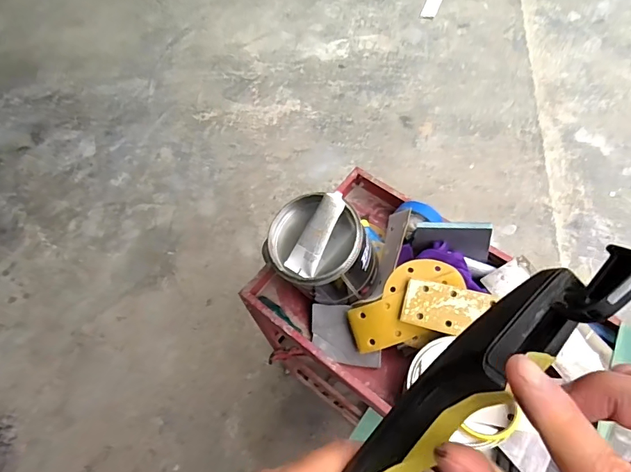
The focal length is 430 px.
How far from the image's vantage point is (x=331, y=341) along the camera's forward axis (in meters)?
0.725

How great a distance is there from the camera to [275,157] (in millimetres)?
1809

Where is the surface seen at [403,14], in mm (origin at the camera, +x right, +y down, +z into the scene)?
(449, -1131, 2190)

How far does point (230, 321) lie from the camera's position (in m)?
1.448

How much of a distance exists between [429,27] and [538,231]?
3.902 feet

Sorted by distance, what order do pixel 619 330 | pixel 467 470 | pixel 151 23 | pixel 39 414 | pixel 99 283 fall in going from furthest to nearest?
pixel 151 23, pixel 99 283, pixel 39 414, pixel 619 330, pixel 467 470

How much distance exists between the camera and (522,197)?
5.223 ft

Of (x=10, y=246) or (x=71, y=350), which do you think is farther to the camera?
(x=10, y=246)

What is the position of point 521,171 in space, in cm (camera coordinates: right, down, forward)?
(79.5, -24.8, 165.4)

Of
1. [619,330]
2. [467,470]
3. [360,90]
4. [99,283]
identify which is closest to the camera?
[467,470]

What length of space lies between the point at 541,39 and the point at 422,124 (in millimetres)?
821

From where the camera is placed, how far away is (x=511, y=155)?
1706 millimetres

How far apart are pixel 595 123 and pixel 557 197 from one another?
0.419 metres

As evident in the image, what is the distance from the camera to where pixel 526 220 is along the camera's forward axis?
1.567 meters

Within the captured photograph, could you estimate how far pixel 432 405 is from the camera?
0.206 m

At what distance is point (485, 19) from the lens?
7.042ft

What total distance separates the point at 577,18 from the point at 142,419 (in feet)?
8.526

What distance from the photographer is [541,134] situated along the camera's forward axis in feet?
5.820

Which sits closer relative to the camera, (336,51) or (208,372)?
(208,372)

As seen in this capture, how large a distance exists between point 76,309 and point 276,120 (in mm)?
1122

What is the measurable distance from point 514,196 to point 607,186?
409 mm

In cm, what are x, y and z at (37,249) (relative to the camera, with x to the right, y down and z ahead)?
(-109.5, 5.3, 169.1)

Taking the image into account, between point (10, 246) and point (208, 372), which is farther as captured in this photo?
point (10, 246)
